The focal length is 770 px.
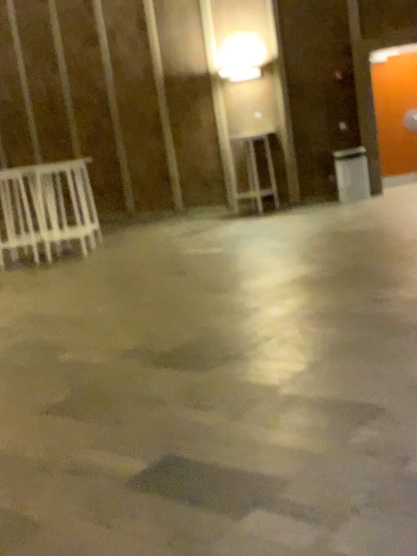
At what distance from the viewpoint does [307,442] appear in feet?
9.96

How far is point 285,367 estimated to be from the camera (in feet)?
13.2

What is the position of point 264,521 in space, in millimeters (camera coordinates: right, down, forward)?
(179, 778, 2472)

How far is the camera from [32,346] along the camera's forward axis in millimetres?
4933

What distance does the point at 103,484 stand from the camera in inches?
115

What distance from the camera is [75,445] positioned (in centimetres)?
333

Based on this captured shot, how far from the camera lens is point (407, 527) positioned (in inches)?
90.5

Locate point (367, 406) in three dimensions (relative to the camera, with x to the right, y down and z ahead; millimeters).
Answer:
(684, 553, 3309)

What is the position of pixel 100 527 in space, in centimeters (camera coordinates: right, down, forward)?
(-36, 84, 259)

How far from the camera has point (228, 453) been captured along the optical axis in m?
3.03

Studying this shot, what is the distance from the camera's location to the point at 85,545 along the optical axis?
97.8 inches

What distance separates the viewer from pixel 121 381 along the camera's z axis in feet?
13.6
